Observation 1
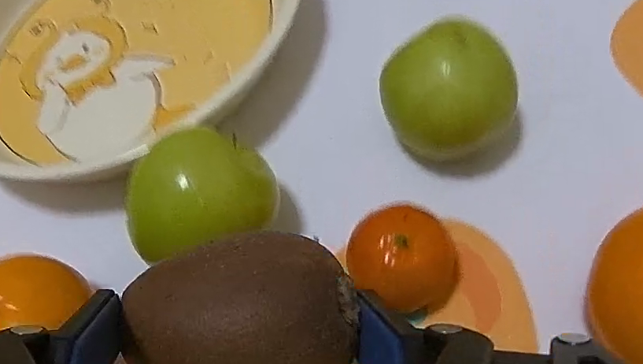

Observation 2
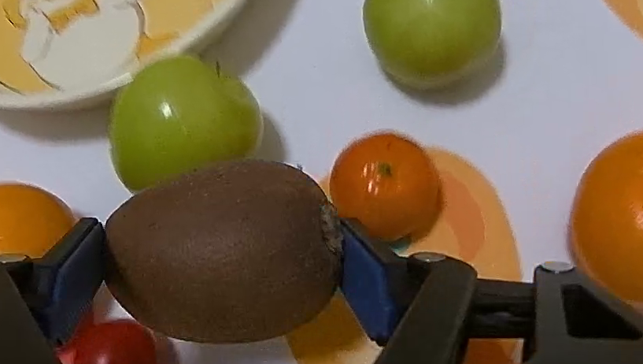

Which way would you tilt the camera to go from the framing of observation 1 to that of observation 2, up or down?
down
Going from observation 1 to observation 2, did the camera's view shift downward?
yes
